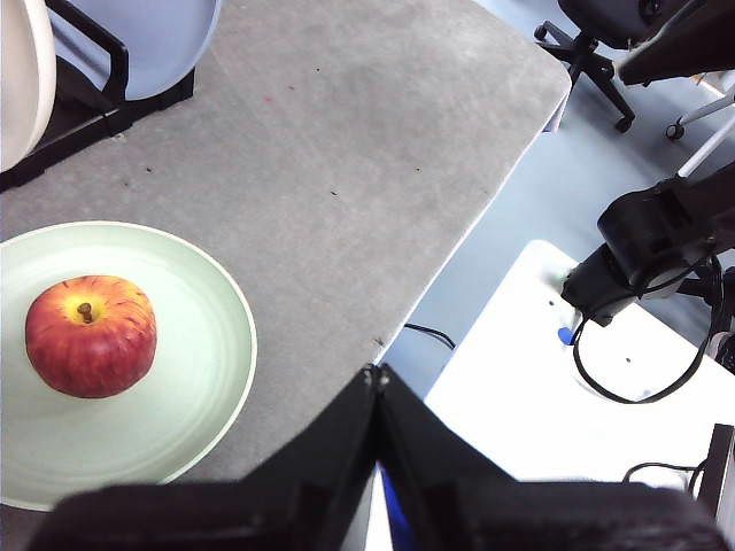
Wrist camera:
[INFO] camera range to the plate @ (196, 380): 36.3 cm
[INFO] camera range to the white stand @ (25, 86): 32.7 cm
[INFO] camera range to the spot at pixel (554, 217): 177.5 cm
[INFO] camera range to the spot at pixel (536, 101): 71.9 cm
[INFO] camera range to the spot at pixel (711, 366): 54.5 cm
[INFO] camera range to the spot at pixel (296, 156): 51.5 cm
